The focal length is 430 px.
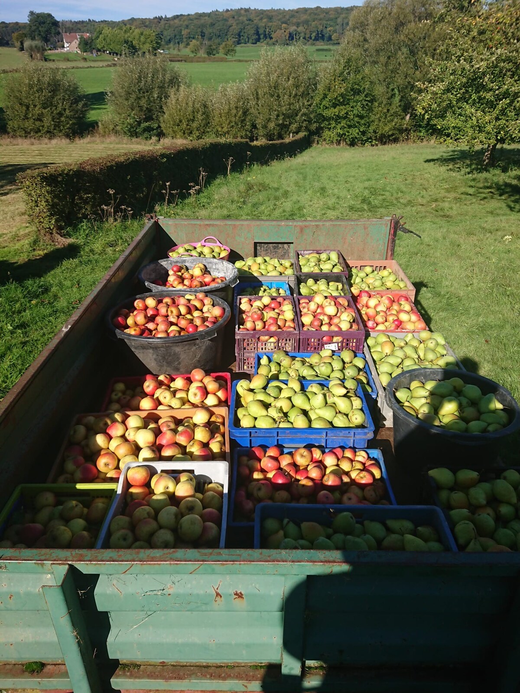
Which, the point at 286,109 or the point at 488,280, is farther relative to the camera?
the point at 286,109

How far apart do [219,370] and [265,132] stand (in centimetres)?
2782

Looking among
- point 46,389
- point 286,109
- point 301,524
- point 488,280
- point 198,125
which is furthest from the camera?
point 286,109

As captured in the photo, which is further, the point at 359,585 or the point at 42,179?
the point at 42,179

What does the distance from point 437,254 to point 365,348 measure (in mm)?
6119

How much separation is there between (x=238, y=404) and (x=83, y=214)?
952cm

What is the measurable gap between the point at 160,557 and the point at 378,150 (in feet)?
105

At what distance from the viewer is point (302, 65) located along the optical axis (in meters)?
30.1

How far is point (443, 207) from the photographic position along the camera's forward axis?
1467cm

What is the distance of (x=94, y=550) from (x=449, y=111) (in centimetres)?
1943

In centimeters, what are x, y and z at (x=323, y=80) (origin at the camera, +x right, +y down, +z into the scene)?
(462, -1933, 3147)

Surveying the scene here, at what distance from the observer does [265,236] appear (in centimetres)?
704

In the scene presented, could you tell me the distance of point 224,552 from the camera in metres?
1.75

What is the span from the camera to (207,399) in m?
4.18

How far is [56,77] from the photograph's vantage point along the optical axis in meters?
28.0

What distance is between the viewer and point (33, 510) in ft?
9.61

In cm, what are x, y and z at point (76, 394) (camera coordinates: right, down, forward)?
(-167, 44, 396)

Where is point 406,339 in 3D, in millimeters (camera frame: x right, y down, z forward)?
(1722, -79, 5094)

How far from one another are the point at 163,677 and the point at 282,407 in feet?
6.94

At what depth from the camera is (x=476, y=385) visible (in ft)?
12.9

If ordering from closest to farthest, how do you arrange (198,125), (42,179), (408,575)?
(408,575)
(42,179)
(198,125)

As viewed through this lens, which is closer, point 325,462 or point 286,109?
point 325,462

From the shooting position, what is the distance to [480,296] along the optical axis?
26.1ft
